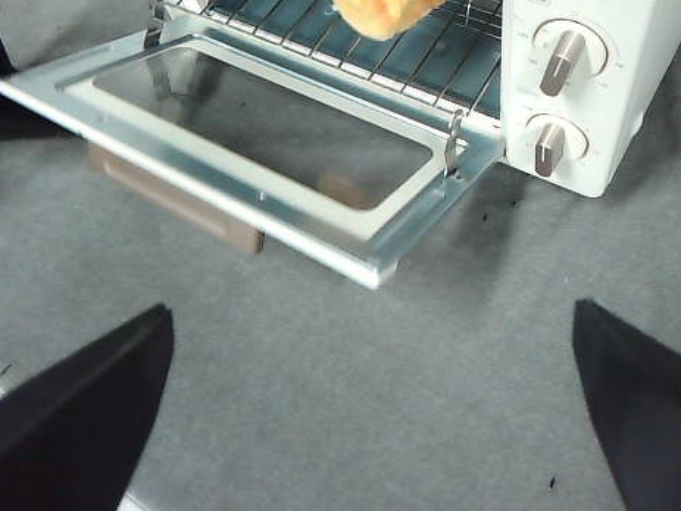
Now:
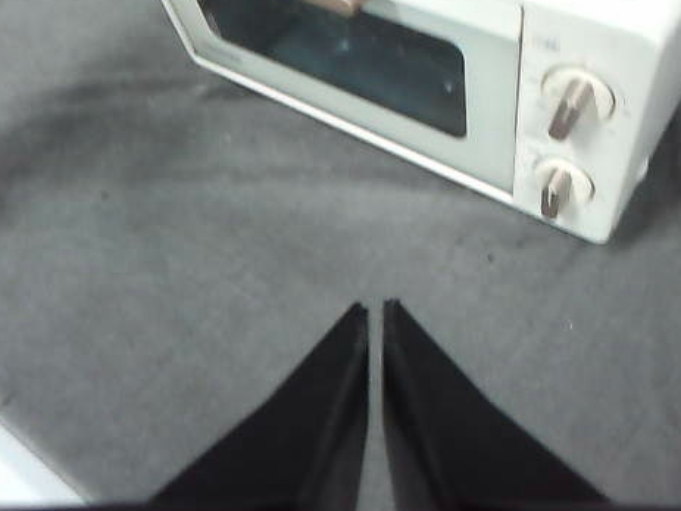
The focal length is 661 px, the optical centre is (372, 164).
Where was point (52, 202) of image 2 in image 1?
[42, 175]
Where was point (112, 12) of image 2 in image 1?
out of view
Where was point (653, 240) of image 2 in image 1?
[649, 194]
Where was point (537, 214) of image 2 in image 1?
[531, 170]
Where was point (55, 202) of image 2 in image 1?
[45, 175]
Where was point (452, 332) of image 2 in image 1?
[448, 291]
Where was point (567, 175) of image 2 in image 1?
[560, 131]
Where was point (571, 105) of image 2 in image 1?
[563, 59]
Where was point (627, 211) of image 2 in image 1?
[622, 166]
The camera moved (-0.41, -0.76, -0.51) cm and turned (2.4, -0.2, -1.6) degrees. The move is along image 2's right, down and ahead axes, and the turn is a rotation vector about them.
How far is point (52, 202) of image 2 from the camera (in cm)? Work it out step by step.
Match in image 1: (42, 175)
Lens distortion: small
With the camera's turn undone = (42, 175) rotated by (-2.4, 0.2, 1.6) degrees = (44, 193)
Shift in y = 193 − 202 = -9 px, too small to triangulate
Depth ≈ 53.2 cm
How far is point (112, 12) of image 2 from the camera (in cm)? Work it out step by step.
Match in image 1: out of view, so can't triangulate
Depth ≈ 66.6 cm
